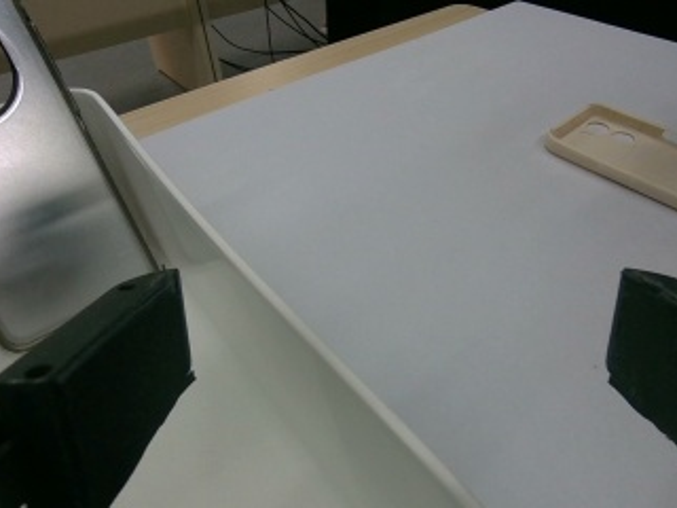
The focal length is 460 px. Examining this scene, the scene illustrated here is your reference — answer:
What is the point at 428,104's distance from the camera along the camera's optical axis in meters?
0.412

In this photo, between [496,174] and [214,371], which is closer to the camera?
[214,371]

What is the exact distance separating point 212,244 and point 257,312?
27 mm

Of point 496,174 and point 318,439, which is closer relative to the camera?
point 318,439

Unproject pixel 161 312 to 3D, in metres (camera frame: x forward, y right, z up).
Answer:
(0.085, -0.032, -0.011)

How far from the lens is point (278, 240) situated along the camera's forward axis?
0.291 m

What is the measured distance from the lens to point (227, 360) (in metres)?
0.226

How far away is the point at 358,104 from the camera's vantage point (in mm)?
417

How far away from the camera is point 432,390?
213mm

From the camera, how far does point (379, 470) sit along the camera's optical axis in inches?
5.11

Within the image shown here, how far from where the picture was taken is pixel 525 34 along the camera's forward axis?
20.50 inches

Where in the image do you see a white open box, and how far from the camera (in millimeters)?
(263, 318), 149 millimeters

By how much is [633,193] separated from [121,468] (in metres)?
0.348

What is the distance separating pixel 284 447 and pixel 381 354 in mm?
64

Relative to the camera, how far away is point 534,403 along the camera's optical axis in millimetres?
206

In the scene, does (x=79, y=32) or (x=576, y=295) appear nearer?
(x=576, y=295)

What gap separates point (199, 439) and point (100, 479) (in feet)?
0.467

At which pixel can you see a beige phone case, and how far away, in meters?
(675, 168), 0.324 meters

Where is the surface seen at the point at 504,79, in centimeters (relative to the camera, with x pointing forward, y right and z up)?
(44.2, 16.3, 17.1)
